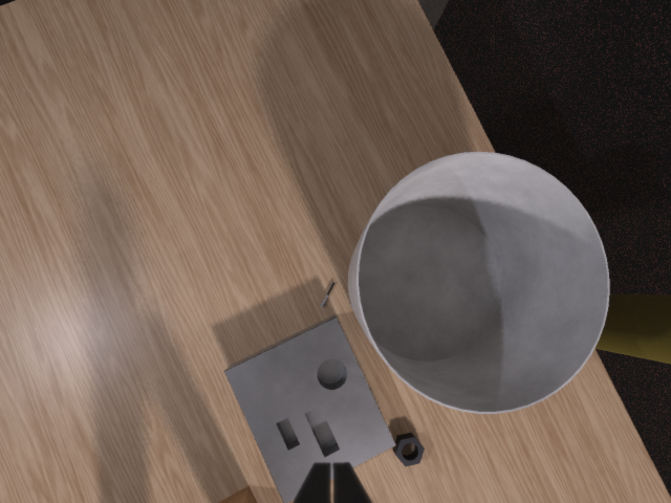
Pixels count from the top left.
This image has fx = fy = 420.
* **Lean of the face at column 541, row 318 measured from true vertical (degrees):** 4 deg
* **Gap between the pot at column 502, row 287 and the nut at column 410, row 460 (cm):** 6.9 centimetres
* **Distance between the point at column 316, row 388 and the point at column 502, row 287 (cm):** 21.8 centimetres
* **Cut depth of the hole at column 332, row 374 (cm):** 2.5 centimetres
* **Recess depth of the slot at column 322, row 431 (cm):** 1.8 centimetres
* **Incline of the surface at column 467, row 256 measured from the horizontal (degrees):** 0 deg
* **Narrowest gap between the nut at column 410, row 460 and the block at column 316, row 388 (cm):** 0.8 centimetres
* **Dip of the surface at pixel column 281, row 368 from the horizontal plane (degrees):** 0 deg
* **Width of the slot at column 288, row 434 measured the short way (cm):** 1.2 centimetres
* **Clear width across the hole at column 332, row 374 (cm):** 2.8 centimetres
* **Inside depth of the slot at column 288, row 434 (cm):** 1.7 centimetres
